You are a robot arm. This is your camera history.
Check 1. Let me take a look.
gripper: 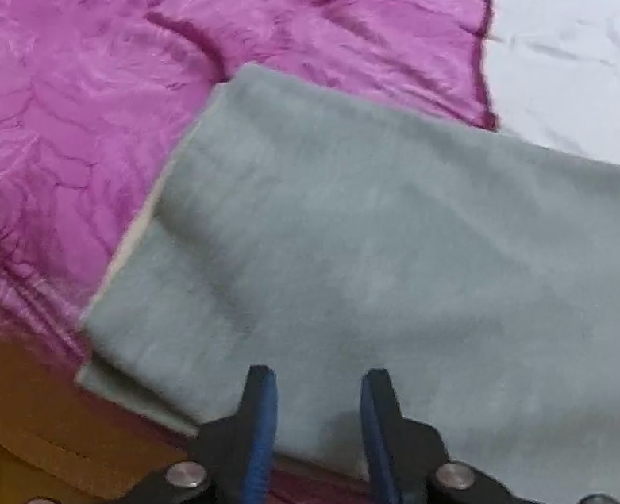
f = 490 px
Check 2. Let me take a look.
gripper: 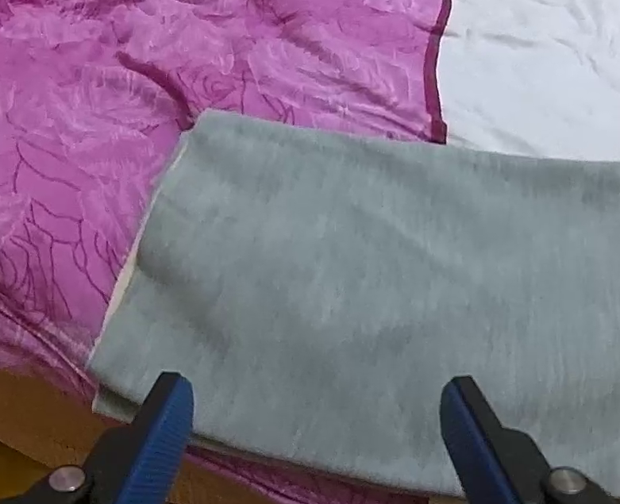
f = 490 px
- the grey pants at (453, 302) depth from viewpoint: 7 in
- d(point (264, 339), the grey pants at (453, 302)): 3 in
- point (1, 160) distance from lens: 8 in
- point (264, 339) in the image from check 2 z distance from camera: 7 in
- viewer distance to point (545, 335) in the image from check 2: 7 in
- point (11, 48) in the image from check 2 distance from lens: 11 in
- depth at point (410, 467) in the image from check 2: 6 in
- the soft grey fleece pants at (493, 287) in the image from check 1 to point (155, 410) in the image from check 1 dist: 5 in
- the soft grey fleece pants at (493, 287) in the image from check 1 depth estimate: 6 in
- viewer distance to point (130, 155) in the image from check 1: 7 in
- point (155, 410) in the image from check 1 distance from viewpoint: 5 in
